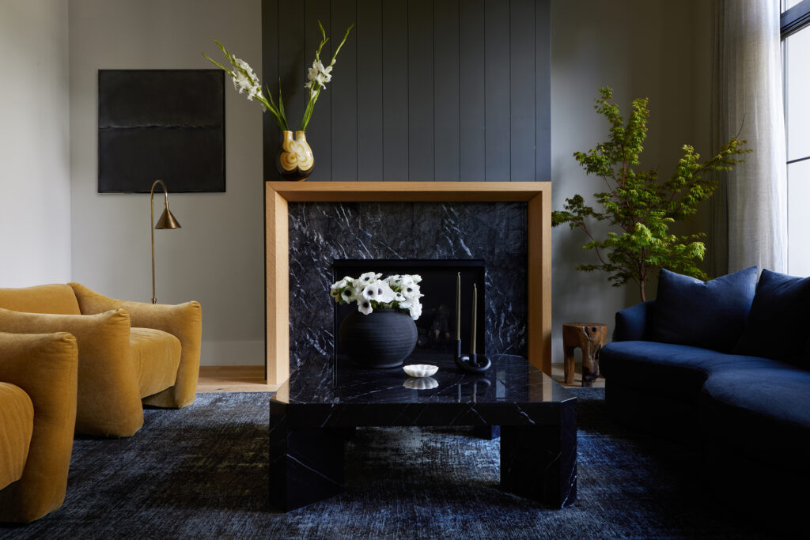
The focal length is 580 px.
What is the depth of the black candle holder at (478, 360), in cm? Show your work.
Opposite edges: (455, 342), (491, 366)
True size ≈ 16.9 cm
Size in pixels = √((491 − 455)² + (366 − 342)²) = 43 px
Depth = focal length × true size / size in pixels = 580 × 16.9 / 43 = 228.0 cm
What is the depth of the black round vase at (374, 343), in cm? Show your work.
Opposite edges: (339, 337), (417, 337)
True size ≈ 31.1 cm
Size in pixels = 417 − 339 = 78 px
Depth = focal length × true size / size in pixels = 580 × 31.1 / 78 = 231.3 cm
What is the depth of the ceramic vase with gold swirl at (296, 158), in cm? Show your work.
Opposite edges: (296, 131), (296, 180)
True size ≈ 31.0 cm
Size in pixels = 180 − 131 = 49 px
Depth = focal length × true size / size in pixels = 580 × 31.0 / 49 = 366.9 cm
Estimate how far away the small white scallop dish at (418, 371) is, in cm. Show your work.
Opposite edges: (402, 368), (438, 368)
True size ≈ 13.5 cm
Size in pixels = 438 − 402 = 36 px
Depth = focal length × true size / size in pixels = 580 × 13.5 / 36 = 217.5 cm
